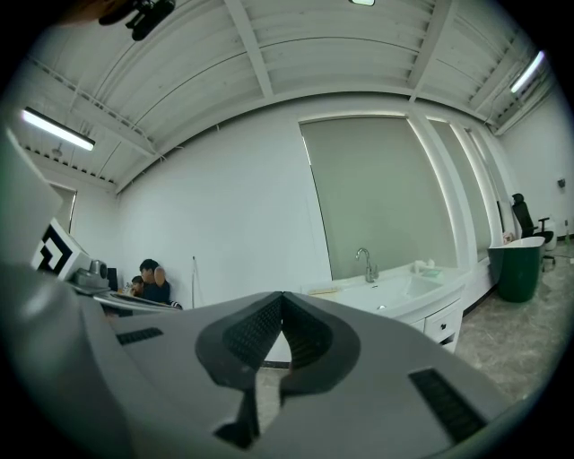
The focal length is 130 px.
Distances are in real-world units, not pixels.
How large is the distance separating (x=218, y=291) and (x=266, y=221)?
78.0 cm

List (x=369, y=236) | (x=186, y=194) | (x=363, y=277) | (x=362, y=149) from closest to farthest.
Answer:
(x=363, y=277) → (x=369, y=236) → (x=362, y=149) → (x=186, y=194)

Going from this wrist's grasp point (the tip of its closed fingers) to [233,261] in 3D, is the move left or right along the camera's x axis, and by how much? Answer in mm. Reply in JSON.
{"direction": "left", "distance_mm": 439}

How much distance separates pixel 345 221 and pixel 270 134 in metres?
1.128

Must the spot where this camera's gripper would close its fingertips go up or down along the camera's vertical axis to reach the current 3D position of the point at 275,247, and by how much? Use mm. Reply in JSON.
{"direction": "down", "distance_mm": 107}

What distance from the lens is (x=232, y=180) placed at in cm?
121.3

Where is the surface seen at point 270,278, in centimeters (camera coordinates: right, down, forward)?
(-12.1, 40.2, 102.9)

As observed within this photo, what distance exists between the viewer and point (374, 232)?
1080 millimetres

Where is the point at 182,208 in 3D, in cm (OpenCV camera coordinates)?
(-115.3, -21.4, 129.5)

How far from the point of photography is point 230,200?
1184 millimetres

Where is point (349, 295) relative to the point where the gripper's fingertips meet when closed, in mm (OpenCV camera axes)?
(424, 393, 682)

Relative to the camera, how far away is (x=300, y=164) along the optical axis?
3.661 ft

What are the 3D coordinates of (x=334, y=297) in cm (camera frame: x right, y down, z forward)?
(31.3, 45.2, 79.6)

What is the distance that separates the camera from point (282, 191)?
3.639ft

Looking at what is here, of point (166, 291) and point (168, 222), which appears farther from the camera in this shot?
point (168, 222)

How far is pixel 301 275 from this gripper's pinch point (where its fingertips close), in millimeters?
947

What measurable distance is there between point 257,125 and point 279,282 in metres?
1.602

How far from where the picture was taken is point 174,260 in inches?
48.43

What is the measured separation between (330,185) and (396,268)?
0.913m

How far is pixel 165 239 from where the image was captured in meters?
1.294

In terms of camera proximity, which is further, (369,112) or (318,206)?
(369,112)

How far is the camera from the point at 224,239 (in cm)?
114.3

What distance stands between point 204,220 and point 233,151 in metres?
0.778

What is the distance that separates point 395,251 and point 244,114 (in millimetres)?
2219

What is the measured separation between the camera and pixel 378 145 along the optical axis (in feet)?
3.809

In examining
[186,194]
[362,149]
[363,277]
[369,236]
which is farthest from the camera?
[186,194]

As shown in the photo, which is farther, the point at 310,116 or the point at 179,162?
the point at 179,162
